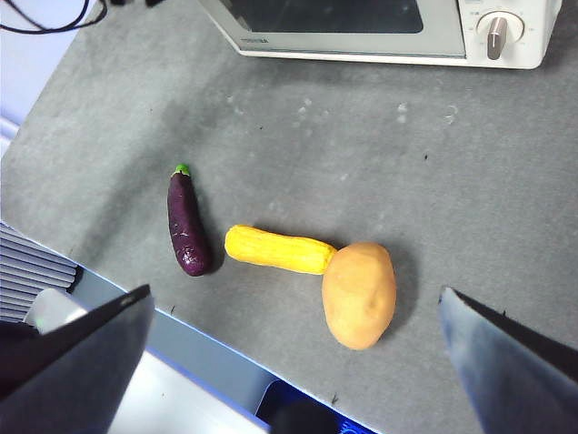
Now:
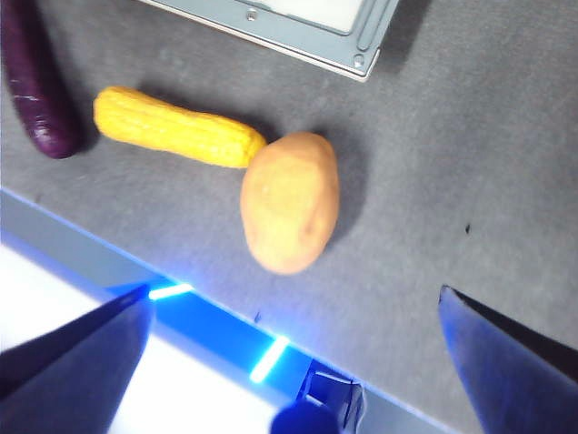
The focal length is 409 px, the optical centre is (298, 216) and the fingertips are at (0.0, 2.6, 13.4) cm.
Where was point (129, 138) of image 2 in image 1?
[245, 256]
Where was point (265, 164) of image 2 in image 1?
[340, 259]
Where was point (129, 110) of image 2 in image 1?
[248, 237]
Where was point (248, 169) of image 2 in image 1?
[327, 269]
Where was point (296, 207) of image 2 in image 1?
[362, 287]
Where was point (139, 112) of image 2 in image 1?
[255, 238]
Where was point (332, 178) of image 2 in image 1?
[388, 271]
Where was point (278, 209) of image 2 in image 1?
[349, 288]
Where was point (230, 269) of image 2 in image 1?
[312, 357]
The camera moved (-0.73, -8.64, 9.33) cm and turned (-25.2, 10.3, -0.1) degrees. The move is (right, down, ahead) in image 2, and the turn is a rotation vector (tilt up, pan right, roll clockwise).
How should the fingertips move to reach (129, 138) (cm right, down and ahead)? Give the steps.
Same point in image 1: (245, 256)
Lens distortion: small
Without the rotation = (245, 256) rotated by (25.2, -10.3, 0.1) degrees = (161, 67)
Shift in y = 67 − 138 = -71 px
Pixels from centre = 67 − 216 = -149 px
Depth = (focal length × move down − pixels from centre × move ahead) ÷ shift = (409 × (-8.64) − (-149) × 9.33) ÷ (-71) = (-3533.76 − (-1390.17)) ÷ (-71) = -2143.59 ÷ (-71) = 30.2 cm
Right of the camera = (x − centre x) × depth ÷ focal length = (129 − 298) × 30.2 ÷ 409 = -12.5 cm
Down from the camera = (y − centre y) × depth ÷ focal length = (138 − 216) × 30.2 ÷ 409 = -5.8 cm
From the fingertips = (right, down, depth) − fingertips = (-12.5, -5.8, 30.2) − (0.0, 2.6, 13.4) = (-12.5, -8.4, 16.8) cm
Would the fingertips close on that exact spot? no
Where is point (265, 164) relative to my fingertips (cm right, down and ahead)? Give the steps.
Same point in image 1: (340, 259)
Lens distortion: small
Without the rotation = (340, 259) rotated by (25.2, -10.3, 0.1) degrees = (265, 73)
Shift in y = 73 − 164 = -91 px
Pixels from centre = 73 − 216 = -143 px
Depth = (focal length × move down − pixels from centre × move ahead) ÷ shift = (409 × (-8.64) − (-143) × 9.33) ÷ (-91) = (-3533.76 − (-1334.19)) ÷ (-91) = -2199.57 ÷ (-91) = 24.2 cm
Right of the camera = (x − centre x) × depth ÷ focal length = (265 − 298) × 24.2 ÷ 409 = -2.0 cm
Down from the camera = (y − centre y) × depth ÷ focal length = (164 − 216) × 24.2 ÷ 409 = -3.1 cm
From the fingertips = (right, down, depth) − fingertips = (-2.0, -3.1, 24.2) − (0.0, 2.6, 13.4) = (-2.0, -5.7, 10.8) cm
Would the fingertips close on that exact spot? no
